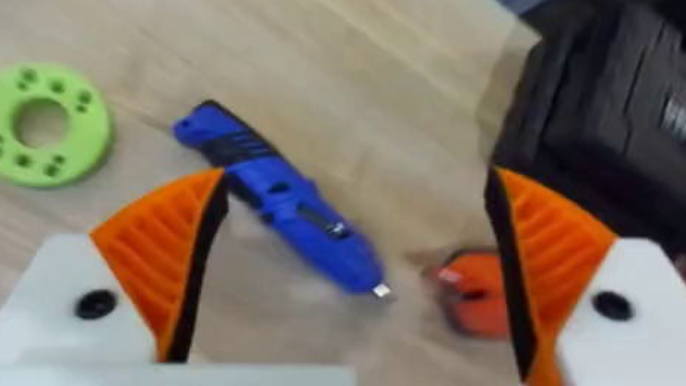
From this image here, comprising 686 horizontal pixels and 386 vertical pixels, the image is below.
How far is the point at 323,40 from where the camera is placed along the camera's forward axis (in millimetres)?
486

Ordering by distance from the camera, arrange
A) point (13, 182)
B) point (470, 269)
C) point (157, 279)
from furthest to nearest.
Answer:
point (470, 269) → point (13, 182) → point (157, 279)

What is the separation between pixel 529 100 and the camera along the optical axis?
51.8 cm

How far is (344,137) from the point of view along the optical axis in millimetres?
486

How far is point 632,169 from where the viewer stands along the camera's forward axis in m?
0.450

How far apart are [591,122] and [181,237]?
391 mm

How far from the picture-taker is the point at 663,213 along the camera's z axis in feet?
1.600

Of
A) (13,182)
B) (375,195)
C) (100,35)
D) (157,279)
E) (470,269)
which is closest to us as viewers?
(157,279)

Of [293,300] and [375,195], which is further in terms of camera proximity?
[375,195]

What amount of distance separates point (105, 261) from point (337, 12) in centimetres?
41.0

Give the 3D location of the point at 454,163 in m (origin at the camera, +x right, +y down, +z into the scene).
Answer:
(0.110, -0.029, 0.528)

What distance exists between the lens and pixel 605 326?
0.380ft

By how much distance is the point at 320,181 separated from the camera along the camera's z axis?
0.474m

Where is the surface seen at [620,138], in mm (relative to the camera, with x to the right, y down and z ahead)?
(233, -46, 445)

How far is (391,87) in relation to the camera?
20.07 inches

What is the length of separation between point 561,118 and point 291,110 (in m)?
0.240

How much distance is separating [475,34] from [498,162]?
0.462 ft

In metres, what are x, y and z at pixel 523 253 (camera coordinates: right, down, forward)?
(0.049, 0.016, 0.146)

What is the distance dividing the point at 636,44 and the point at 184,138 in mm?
396

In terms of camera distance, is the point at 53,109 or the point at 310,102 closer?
the point at 53,109

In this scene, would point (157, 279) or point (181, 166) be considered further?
point (181, 166)

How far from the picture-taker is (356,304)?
0.476 m

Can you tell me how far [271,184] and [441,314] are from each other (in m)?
0.210
